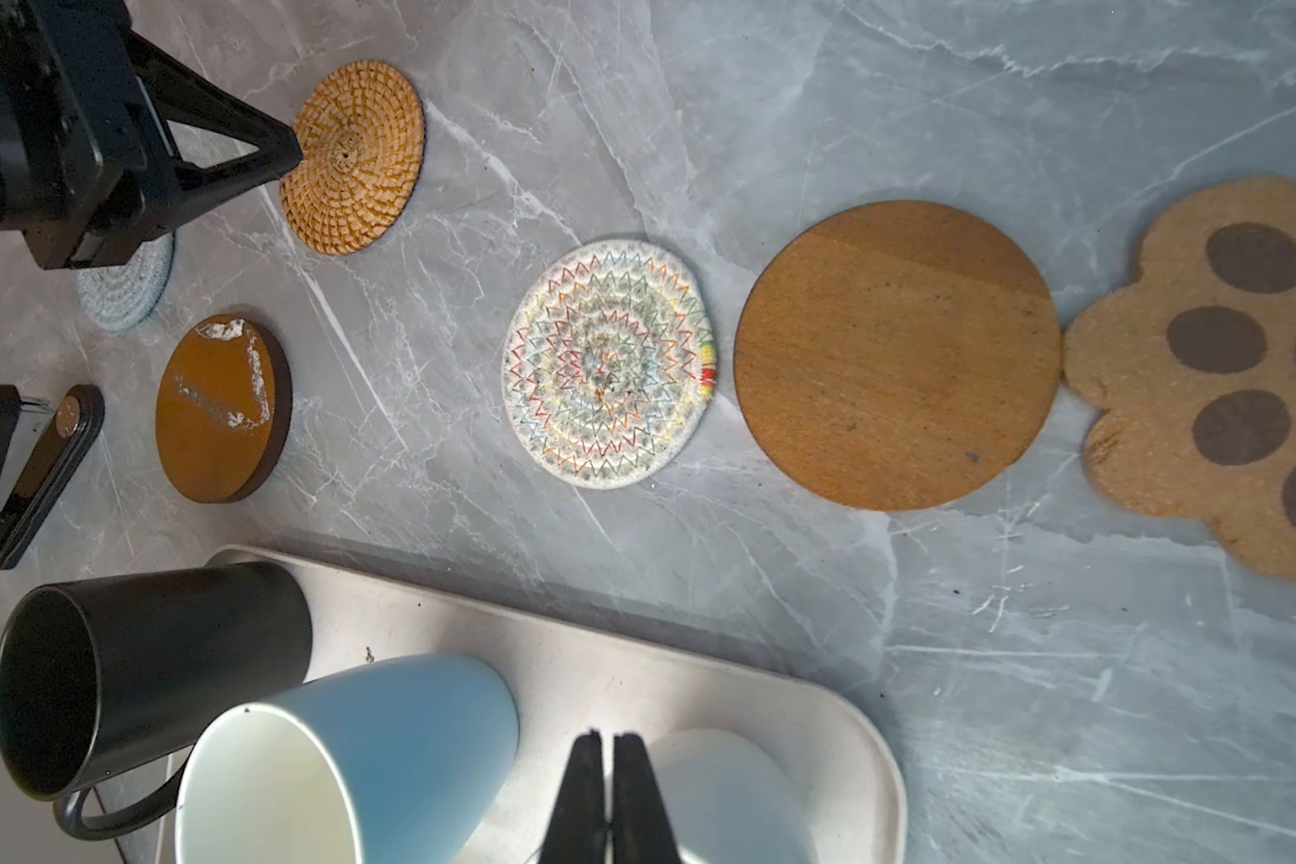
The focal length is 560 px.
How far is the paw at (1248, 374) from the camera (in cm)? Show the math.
Actual span: about 11.5 cm
Opposite edges: (1248, 178), (1248, 568)
Span in the image = 568 - 178 = 390 px
Distance = focal length * actual span / span in the image = 560 * 11.5 / 390 = 16.5 cm
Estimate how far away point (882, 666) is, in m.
0.209
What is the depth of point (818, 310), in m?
0.217
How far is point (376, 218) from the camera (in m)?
0.314
